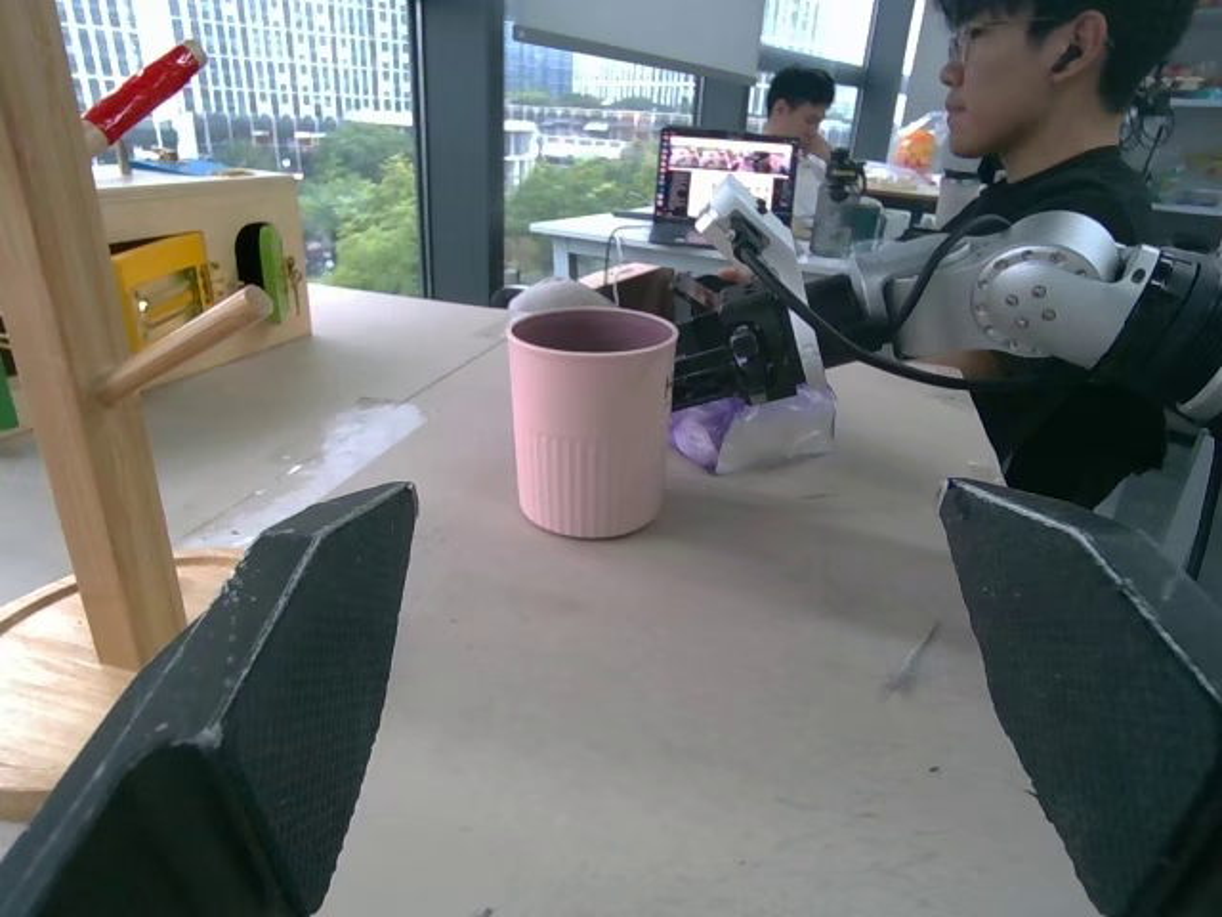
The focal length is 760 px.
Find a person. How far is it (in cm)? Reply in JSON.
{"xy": [1043, 176], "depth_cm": 81.3}
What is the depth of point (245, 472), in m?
0.40
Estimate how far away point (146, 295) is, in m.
0.44
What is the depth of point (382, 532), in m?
0.09
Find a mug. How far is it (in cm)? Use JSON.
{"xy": [590, 423], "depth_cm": 33.4}
